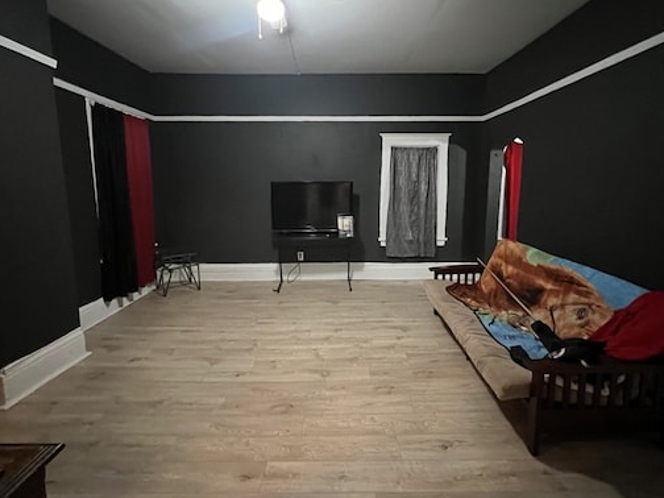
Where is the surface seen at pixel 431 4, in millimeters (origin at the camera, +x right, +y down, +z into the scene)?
(773, -1889, 2611)

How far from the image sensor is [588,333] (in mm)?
2115

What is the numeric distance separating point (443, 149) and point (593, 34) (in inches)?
85.3

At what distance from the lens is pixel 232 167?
4725 millimetres

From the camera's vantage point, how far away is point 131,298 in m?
4.09

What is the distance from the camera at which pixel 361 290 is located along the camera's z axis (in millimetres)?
4449

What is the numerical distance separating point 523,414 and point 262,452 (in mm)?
1509

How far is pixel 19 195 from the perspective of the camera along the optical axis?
2.31 meters

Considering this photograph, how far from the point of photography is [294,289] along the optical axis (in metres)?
4.57

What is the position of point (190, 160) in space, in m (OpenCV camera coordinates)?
(-1.86, -1.19, 4.70)

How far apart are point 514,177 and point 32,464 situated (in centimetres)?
411

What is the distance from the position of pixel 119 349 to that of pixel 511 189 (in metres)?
4.08

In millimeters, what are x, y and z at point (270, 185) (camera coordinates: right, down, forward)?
(-785, -843, 4605)

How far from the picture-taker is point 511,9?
104 inches

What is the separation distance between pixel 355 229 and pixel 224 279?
1.91 metres

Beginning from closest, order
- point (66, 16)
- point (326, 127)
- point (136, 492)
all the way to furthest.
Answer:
point (136, 492) → point (66, 16) → point (326, 127)

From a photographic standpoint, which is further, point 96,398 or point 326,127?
point 326,127

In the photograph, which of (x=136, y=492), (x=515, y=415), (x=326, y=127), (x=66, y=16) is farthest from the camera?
(x=326, y=127)

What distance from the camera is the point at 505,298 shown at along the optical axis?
2.90 meters

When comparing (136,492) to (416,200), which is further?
(416,200)

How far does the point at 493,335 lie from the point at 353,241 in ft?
8.68

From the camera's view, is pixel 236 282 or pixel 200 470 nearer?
pixel 200 470

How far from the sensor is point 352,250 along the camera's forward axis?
4.88 metres
